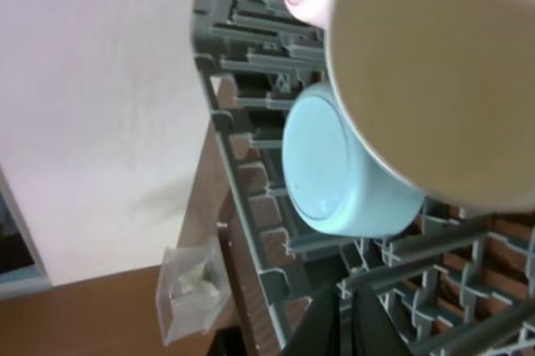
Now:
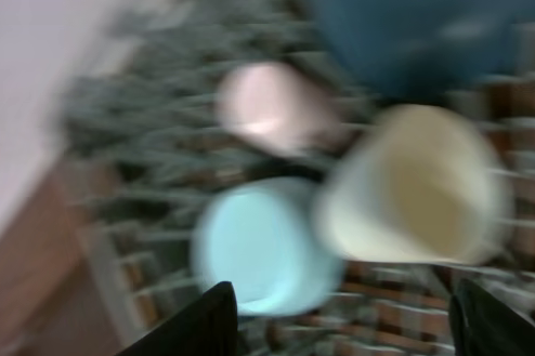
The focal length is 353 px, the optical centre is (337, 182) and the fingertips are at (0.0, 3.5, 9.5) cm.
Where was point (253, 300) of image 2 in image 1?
[321, 219]
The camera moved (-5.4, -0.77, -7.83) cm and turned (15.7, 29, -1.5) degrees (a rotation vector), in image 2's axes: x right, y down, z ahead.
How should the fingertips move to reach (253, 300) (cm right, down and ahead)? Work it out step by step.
In image 1: (321, 219)
Lens distortion: small
Corrected for the turn = (321, 219) rotated by (-15.7, -29, 1.5) degrees = (106, 338)
Disparity in x = 106 - 253 = -147 px
Pixels from centre = 106 - 337 = -231 px
Depth = (focal length * move right - pixels from centre * move ahead) / disparity = (353 * (-5.4) - (-231) * (-7.83)) / (-147) = (-1906.2 - 1808.73) / (-147) = -3714.93 / (-147) = 25.3 cm
Right of the camera = (x - centre x) * depth / focal length = (253 - 337) * 25.3 / 353 = -6.0 cm
Down from the camera = (y - centre y) * depth / focal length = (300 - 182) * 25.3 / 353 = 8.5 cm
Offset = (right, down, depth) - fingertips = (-6.0, 8.5, 25.3) - (0.0, 3.5, 9.5) = (-6.0, 5.0, 15.8) cm
Between the fingers? no
